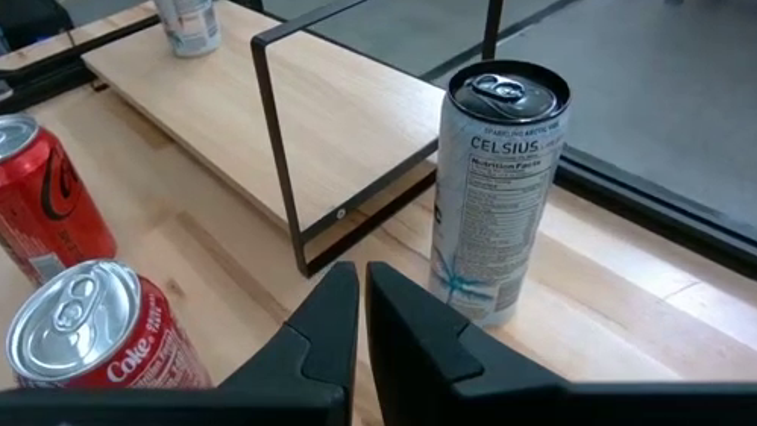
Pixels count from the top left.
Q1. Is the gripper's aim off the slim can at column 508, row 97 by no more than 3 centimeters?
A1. no

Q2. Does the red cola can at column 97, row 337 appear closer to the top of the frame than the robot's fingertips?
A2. no

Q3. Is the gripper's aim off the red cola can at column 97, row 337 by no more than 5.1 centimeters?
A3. no

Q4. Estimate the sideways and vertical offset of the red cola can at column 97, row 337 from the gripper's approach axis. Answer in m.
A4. 0.097 meters to the left, 0.059 meters down

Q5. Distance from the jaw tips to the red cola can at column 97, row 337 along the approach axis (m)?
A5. 0.062 meters

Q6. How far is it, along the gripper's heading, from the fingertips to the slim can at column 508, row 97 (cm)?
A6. 12.5 centimeters

